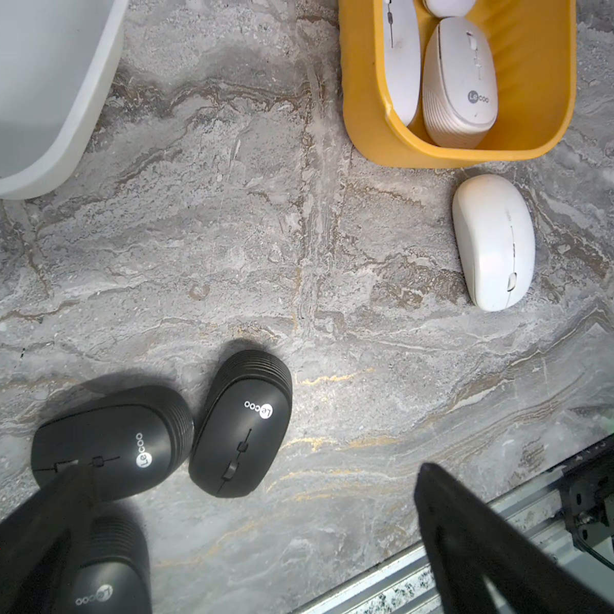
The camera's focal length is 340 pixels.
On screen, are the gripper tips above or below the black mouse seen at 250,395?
Below.
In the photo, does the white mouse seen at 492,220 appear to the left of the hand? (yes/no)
No.
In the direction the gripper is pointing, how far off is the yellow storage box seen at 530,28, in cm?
25
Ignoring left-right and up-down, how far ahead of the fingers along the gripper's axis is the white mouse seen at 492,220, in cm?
21
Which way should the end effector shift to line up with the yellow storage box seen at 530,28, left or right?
right
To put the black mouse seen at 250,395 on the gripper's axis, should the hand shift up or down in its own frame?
down
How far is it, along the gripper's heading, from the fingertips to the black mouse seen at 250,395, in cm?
11
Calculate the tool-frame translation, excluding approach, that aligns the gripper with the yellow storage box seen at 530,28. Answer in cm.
21 to the right, then 14 up
